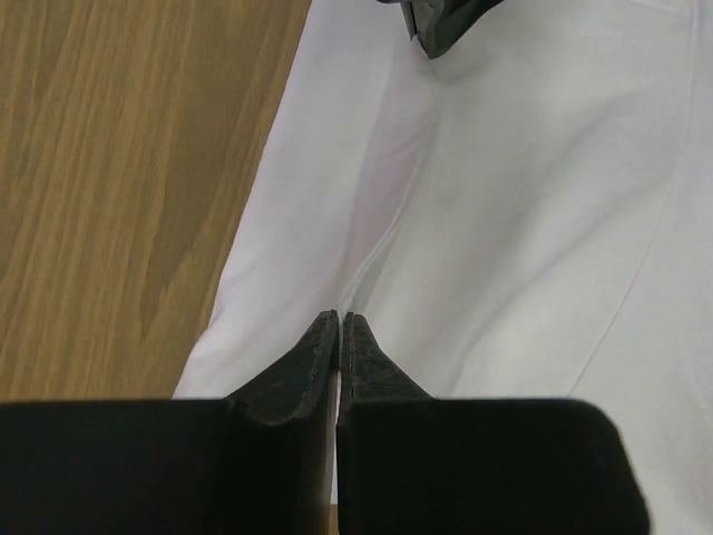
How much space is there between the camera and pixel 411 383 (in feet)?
0.28

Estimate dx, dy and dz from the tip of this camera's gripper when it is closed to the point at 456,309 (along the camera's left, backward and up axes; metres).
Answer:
(-0.052, -0.059, -0.001)

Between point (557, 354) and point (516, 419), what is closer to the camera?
point (516, 419)

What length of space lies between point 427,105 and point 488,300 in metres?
0.10

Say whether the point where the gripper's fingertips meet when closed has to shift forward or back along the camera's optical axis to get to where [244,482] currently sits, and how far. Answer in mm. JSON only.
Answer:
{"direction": "back", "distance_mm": 108}

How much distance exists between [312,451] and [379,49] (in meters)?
0.21

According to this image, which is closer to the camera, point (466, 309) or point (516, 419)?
point (516, 419)

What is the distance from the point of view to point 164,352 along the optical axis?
229 millimetres

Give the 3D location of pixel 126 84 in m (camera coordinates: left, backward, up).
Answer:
(0.125, -0.232, 0.102)

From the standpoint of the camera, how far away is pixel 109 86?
0.763ft

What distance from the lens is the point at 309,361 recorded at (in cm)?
9.8

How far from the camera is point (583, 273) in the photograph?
0.669 ft

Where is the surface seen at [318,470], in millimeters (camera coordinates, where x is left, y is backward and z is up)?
(7, -68, -31)

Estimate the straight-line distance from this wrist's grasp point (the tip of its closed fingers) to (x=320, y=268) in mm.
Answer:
72

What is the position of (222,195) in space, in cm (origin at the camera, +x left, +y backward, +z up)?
(7.1, -22.6, 4.1)

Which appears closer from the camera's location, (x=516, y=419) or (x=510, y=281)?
(x=516, y=419)

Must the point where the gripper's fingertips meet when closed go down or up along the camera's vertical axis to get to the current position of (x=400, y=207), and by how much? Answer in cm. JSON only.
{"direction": "up", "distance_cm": 4.8}

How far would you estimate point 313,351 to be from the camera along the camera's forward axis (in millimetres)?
105

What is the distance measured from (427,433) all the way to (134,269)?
0.23m

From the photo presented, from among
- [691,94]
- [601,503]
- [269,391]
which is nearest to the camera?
[601,503]

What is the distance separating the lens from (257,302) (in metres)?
0.22

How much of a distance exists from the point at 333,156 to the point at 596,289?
0.14 meters

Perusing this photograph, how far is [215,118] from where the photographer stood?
0.744ft

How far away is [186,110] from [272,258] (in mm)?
92

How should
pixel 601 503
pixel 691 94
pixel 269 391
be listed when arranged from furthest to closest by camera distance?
pixel 691 94, pixel 269 391, pixel 601 503

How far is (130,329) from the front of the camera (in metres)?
0.23

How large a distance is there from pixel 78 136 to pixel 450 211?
0.20 m
